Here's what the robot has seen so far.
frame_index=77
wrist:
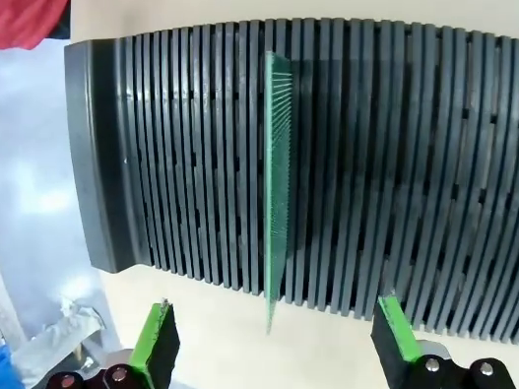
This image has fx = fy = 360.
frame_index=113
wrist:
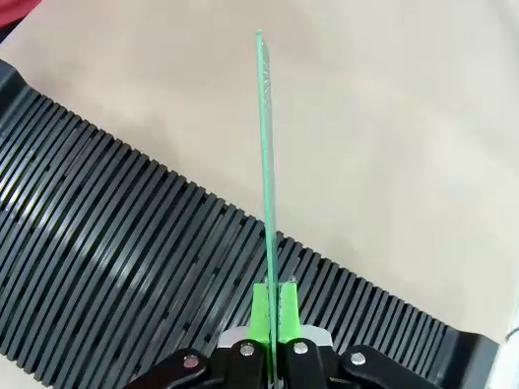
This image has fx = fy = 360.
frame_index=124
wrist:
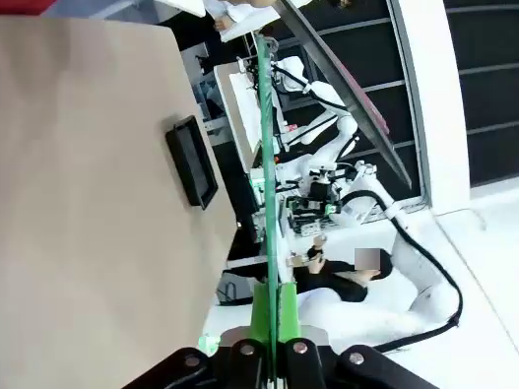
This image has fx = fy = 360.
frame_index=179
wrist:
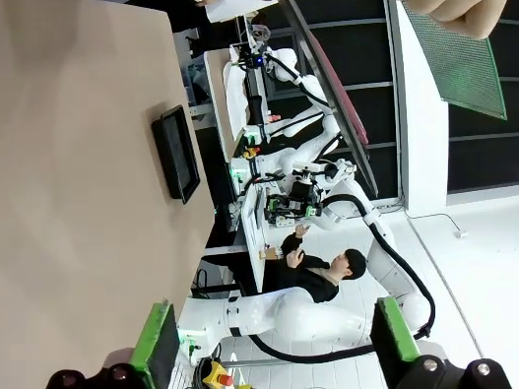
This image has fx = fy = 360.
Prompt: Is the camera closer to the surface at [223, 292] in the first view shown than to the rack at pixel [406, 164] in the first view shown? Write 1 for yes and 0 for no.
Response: 0

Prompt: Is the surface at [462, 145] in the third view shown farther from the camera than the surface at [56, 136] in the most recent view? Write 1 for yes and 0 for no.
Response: 1

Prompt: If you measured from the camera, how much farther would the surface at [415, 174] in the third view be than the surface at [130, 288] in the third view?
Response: 435.4 cm.

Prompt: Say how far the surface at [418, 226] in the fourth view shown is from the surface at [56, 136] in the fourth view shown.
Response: 478.2 cm.

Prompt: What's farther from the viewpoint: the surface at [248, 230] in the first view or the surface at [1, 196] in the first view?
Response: The surface at [1, 196] in the first view.

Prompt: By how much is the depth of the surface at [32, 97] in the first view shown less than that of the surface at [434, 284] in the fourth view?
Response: 180.1 cm.

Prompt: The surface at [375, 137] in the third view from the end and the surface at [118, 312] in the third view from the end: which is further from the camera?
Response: The surface at [375, 137] in the third view from the end.

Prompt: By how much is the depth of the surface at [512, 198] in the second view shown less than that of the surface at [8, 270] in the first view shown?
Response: 207.9 cm.

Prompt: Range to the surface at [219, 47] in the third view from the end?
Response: 30.6 cm.

